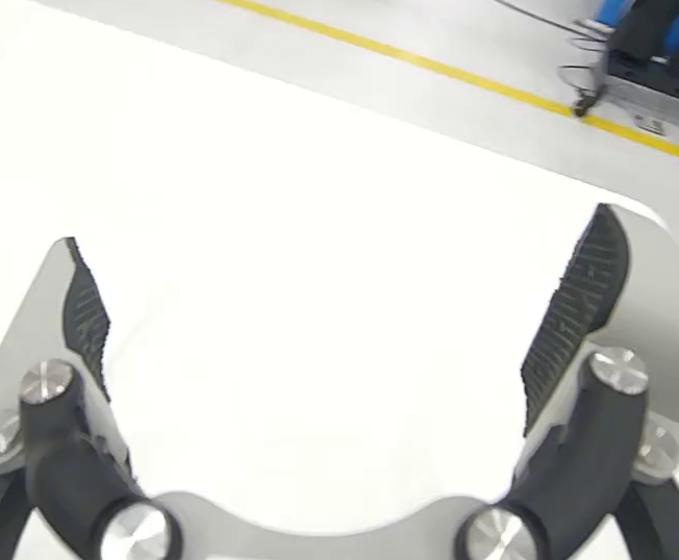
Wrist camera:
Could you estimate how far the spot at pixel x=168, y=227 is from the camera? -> 34 cm.
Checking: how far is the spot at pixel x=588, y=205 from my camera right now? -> 46 cm.
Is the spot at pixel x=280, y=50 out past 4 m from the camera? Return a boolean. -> False
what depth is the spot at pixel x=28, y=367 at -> 9 cm.
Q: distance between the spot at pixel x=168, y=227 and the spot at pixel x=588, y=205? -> 37 cm.
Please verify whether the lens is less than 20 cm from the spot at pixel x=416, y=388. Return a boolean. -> False
